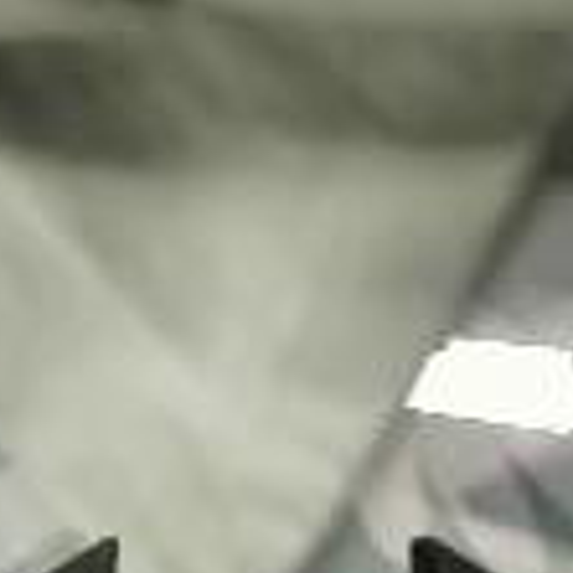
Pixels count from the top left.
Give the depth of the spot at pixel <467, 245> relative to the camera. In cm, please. 15 cm.
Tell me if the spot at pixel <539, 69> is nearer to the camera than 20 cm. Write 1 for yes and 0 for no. 1
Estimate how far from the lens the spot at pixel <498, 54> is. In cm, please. 14 cm.
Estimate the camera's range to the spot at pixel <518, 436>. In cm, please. 17 cm.
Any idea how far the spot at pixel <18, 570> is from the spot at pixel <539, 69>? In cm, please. 21 cm.
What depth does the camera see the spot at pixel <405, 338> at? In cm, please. 17 cm.
